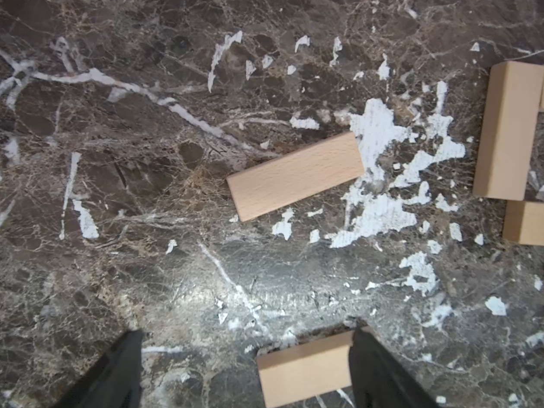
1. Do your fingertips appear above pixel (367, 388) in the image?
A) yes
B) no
A)
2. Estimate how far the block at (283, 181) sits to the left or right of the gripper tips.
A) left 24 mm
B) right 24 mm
B)
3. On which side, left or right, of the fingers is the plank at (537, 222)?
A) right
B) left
A)
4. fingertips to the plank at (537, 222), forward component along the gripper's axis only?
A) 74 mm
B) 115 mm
B)
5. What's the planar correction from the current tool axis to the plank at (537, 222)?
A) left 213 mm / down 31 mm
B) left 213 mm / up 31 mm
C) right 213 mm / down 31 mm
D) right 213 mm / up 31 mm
C)
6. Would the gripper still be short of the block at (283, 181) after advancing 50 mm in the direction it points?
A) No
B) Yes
B)
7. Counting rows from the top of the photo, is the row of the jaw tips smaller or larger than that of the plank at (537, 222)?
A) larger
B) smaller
A)
